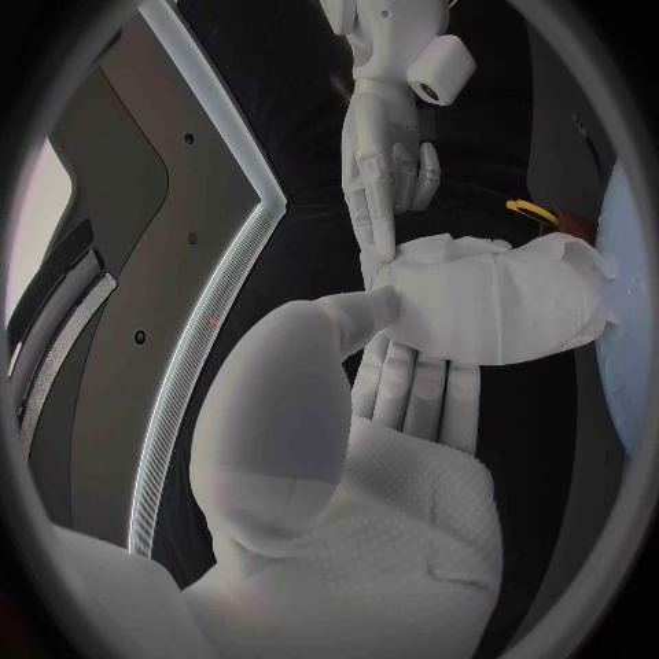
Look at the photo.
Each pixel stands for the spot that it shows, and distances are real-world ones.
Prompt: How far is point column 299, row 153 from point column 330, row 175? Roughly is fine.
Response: Straight line: 11 in.

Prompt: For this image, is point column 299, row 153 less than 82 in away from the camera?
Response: yes

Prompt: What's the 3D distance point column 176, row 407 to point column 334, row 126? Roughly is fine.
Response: I'd say 72 in.

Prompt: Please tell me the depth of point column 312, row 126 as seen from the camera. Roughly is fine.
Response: Roughly 37 in from the viewpoint.

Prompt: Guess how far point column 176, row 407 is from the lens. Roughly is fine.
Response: 40 in or so.

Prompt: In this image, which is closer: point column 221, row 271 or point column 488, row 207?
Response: Pretty sure it's point column 488, row 207.

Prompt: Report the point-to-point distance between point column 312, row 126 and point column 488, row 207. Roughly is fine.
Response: Looks like 43 in.

